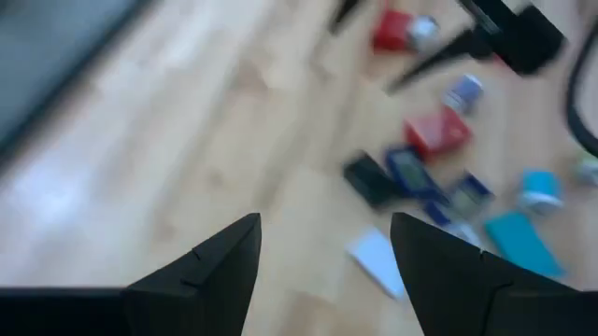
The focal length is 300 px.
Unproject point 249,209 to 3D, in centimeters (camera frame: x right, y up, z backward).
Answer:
(-5.7, -4.2, -33.3)

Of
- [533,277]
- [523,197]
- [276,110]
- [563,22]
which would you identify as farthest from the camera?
[563,22]

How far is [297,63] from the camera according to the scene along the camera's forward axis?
0.435m

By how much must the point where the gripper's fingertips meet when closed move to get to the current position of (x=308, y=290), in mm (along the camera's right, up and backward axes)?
(-3, -95, -179)

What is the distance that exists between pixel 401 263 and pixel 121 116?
1.425 ft

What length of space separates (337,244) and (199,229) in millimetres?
149

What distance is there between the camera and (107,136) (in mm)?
397

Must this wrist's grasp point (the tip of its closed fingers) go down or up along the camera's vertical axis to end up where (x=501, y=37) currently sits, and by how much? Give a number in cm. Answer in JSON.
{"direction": "up", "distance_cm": 10.4}

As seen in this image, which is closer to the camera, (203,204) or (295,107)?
(203,204)

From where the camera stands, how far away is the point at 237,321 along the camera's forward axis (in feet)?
0.259

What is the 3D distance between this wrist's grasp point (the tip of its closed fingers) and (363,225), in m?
0.215

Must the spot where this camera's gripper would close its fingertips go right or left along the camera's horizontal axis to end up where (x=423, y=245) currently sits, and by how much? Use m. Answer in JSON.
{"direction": "right", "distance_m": 0.024}

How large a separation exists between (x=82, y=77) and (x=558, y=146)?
64.3 centimetres

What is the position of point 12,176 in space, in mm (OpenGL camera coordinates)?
(-364, -7, -378)

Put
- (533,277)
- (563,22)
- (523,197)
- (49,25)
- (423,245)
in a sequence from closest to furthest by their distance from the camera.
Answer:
(533,277), (423,245), (523,197), (563,22), (49,25)

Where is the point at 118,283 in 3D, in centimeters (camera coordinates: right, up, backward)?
(-18.7, -11.4, -30.5)

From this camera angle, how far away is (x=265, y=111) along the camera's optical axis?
0.397 metres

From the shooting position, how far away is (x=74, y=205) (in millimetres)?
352

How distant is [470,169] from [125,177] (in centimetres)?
40.2

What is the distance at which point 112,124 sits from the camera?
0.407 metres

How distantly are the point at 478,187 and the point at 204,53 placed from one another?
414 millimetres

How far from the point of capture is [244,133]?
38.3cm

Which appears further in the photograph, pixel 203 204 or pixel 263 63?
pixel 263 63

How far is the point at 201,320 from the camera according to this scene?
2.23 inches

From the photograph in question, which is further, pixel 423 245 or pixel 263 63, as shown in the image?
pixel 263 63

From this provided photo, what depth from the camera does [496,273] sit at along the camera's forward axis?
6.4 cm
